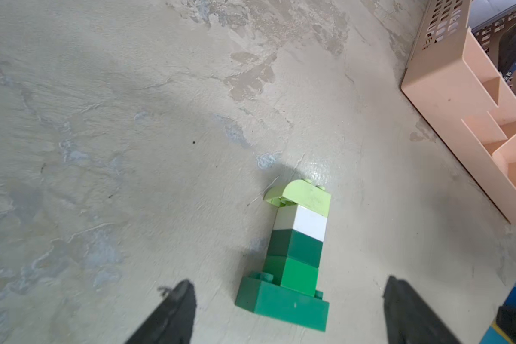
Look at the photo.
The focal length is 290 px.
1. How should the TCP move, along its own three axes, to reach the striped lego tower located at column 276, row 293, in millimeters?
13 to the left; 93 down; 66 forward
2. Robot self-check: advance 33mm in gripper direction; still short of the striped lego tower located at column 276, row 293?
Yes
